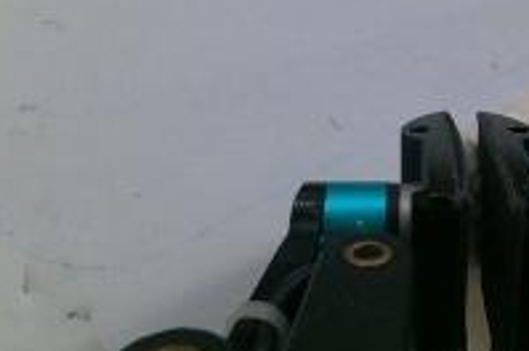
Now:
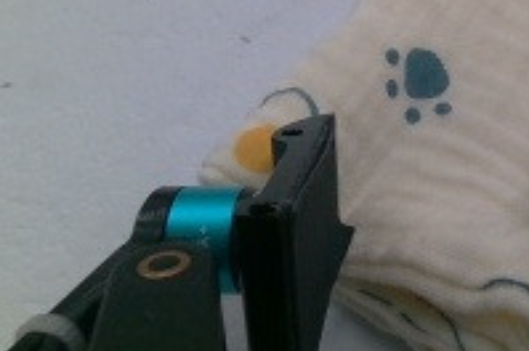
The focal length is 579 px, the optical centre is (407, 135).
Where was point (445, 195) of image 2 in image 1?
out of view
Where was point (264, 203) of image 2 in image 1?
on the gripper
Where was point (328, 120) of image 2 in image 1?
on the gripper
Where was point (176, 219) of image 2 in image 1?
on the gripper
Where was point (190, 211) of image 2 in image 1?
on the gripper
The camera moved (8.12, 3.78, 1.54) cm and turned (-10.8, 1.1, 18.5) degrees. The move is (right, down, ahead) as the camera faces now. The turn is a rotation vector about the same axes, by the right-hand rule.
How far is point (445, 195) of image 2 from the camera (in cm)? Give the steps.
Same point in image 1: out of view, so can't triangulate
Estimated depth ~ 9.9 cm
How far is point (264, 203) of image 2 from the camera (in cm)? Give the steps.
Same point in image 1: it moves with the camera, so can't triangulate
Estimated depth ~ 7.1 cm
